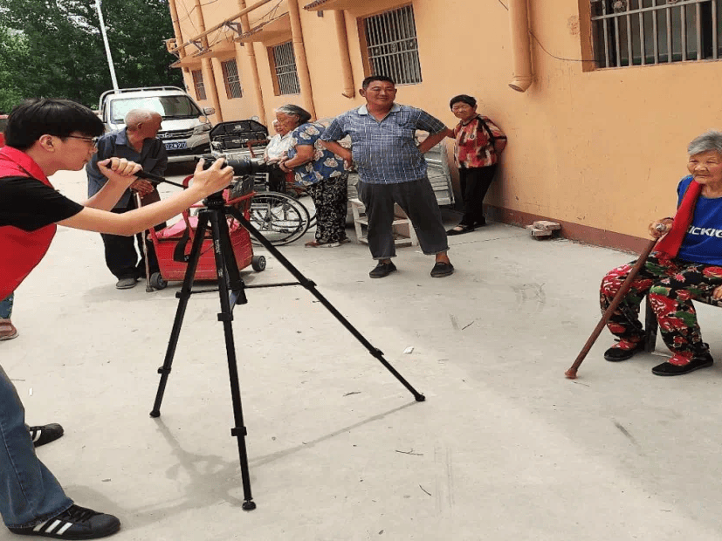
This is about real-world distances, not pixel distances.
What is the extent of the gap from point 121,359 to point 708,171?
3.51m

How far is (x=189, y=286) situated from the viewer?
3.08 meters

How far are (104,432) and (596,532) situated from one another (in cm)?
235

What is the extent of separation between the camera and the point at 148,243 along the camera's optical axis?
6.30m

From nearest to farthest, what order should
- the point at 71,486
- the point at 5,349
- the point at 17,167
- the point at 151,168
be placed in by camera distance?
the point at 17,167
the point at 71,486
the point at 5,349
the point at 151,168

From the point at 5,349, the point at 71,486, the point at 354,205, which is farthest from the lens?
the point at 354,205

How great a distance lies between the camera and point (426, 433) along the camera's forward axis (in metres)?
3.23

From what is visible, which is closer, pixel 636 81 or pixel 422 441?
pixel 422 441

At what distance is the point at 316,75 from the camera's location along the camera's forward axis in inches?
445

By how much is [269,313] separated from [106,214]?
9.24 ft

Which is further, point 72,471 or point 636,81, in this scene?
point 636,81

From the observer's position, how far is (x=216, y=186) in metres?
2.59

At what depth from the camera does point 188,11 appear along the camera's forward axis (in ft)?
61.3

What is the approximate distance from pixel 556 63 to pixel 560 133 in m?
0.59

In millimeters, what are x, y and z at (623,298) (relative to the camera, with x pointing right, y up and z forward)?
(1350, -146, 3750)

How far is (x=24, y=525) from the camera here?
2.71m

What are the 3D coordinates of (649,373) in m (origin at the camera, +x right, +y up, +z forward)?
(1.42, -0.51, 3.59)

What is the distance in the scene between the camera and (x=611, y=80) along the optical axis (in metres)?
5.58

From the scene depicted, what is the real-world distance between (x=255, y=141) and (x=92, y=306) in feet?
16.9

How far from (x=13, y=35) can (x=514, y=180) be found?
3922 centimetres

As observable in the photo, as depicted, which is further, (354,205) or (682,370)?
(354,205)

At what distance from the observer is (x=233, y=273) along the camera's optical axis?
2961 mm

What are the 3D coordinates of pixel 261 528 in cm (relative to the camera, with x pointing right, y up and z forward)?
(-36, -94, 266)
